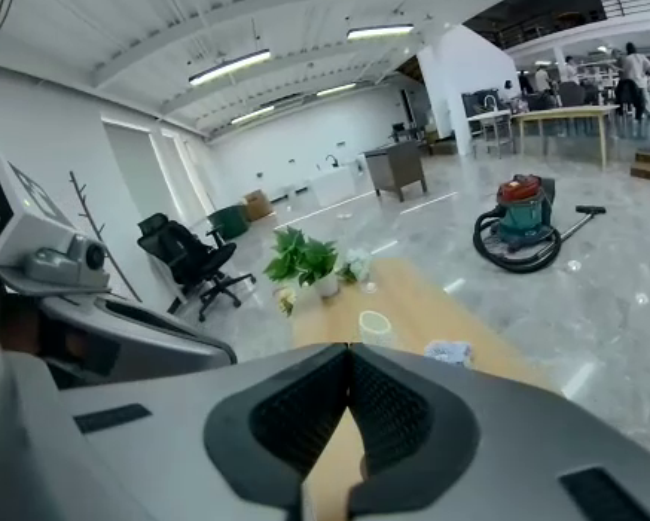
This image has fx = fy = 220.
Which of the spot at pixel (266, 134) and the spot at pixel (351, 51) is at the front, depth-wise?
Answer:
The spot at pixel (351, 51).
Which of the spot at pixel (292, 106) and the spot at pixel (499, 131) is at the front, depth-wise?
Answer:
The spot at pixel (499, 131).
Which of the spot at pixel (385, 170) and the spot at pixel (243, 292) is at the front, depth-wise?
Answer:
The spot at pixel (243, 292).
